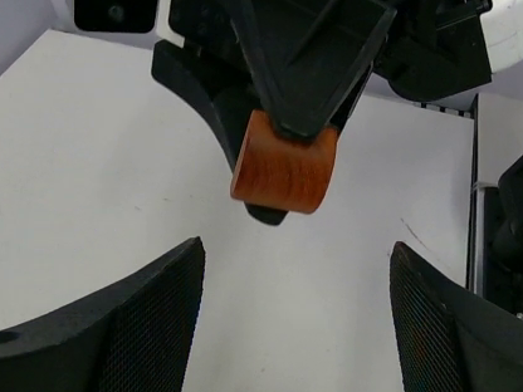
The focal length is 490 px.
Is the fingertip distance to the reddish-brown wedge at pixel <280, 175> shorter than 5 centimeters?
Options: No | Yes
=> Yes
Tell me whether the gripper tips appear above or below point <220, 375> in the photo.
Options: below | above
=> above
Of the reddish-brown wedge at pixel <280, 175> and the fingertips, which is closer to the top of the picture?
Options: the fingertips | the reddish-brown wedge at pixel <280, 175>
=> the reddish-brown wedge at pixel <280, 175>
